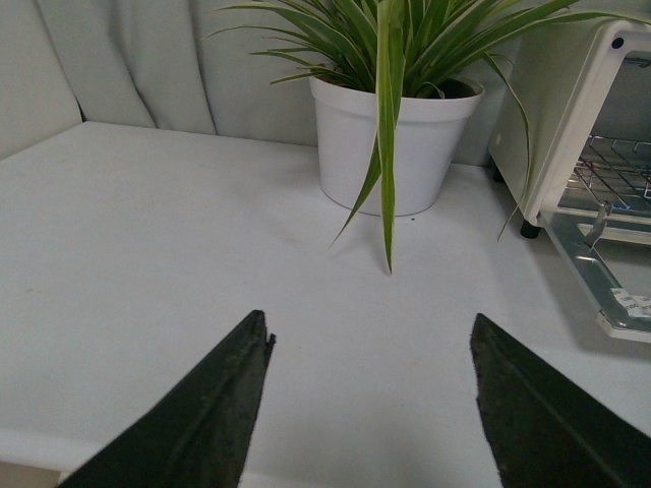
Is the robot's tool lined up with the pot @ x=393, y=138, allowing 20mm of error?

Nope.

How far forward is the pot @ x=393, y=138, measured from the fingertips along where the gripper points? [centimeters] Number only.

22.7

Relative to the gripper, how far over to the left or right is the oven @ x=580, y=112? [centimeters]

20.1 to the right

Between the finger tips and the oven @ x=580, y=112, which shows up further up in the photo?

The oven @ x=580, y=112.

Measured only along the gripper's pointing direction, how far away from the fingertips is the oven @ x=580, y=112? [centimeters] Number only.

26.5

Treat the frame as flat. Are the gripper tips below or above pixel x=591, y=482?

Above.

